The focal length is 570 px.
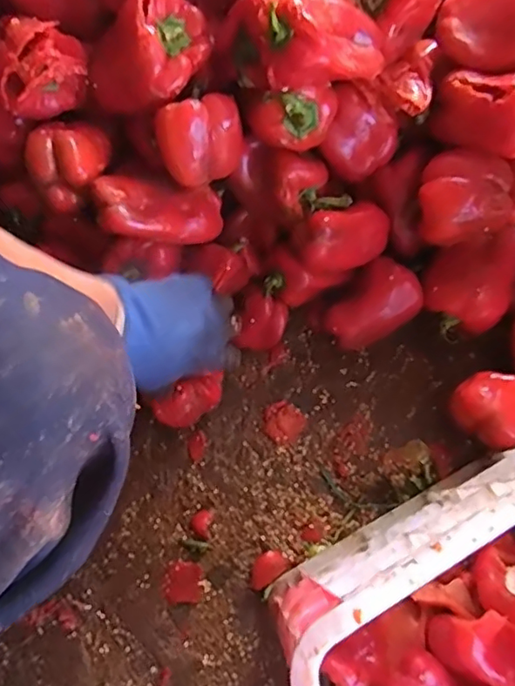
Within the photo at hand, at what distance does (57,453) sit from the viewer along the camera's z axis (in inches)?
9.07

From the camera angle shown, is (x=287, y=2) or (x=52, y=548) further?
(x=287, y=2)

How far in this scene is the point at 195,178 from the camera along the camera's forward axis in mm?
566

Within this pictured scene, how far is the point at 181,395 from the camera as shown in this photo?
596 millimetres

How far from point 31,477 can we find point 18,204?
52.4 centimetres

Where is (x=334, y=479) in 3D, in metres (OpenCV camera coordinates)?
(0.086, 0.153, 0.643)

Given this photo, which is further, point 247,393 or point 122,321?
point 247,393

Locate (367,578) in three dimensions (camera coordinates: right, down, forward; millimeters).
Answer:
(110, 236, 576)

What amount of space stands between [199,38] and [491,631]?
24.01 inches

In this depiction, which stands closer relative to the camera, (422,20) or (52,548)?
(52,548)

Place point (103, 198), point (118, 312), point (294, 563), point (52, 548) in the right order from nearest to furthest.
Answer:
point (52, 548)
point (118, 312)
point (103, 198)
point (294, 563)

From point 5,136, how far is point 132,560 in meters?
0.486

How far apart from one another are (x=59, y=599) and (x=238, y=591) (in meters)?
0.190

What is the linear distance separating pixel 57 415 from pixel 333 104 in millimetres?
445

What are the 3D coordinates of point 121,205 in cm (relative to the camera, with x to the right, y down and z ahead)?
(-13.3, -13.4, 55.0)

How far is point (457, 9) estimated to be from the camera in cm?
57.1

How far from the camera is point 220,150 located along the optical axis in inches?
21.67

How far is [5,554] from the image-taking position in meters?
0.254

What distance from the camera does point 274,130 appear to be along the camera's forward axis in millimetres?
556

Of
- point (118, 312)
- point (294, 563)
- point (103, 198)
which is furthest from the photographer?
point (294, 563)

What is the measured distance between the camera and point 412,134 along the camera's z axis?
64.5 cm

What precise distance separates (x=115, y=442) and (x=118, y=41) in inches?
17.57

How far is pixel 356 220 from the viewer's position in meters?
0.600
